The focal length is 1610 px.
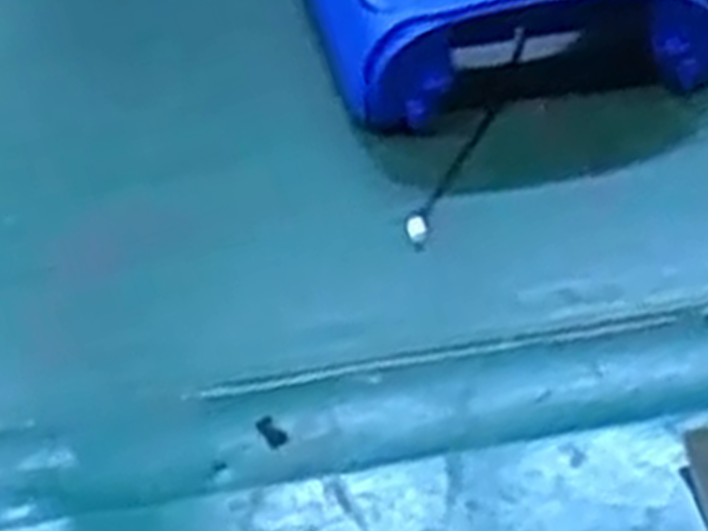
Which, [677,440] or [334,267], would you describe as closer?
[677,440]

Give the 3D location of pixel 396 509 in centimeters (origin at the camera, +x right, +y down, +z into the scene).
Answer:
(1.4, 7.9, 52.3)

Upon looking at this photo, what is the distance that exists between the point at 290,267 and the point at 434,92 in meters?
0.11

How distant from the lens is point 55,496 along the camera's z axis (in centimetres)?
53.8

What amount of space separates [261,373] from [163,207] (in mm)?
126

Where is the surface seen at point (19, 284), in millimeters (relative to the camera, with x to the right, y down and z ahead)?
(-129, 7, 634)

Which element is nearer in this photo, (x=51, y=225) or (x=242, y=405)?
(x=242, y=405)

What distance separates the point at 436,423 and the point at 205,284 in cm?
12.0

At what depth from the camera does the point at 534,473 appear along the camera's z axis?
53.3cm

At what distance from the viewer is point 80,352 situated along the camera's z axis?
0.60 m

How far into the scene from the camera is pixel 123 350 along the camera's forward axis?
0.59 meters

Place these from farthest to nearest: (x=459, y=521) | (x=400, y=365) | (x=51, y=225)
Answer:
(x=51, y=225), (x=400, y=365), (x=459, y=521)

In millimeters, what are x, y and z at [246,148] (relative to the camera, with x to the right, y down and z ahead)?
(-47, -51, 710)

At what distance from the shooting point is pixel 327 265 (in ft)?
2.08

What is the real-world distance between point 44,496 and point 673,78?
1.118 feet

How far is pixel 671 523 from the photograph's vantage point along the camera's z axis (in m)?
0.51

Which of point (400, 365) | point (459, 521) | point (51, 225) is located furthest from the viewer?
point (51, 225)

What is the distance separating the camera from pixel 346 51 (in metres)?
0.73

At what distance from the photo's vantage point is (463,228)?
65.0 centimetres

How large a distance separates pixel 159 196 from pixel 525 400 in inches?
8.01

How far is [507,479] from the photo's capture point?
0.53 m

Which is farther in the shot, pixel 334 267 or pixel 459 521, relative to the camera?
pixel 334 267

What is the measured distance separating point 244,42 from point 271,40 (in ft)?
0.06
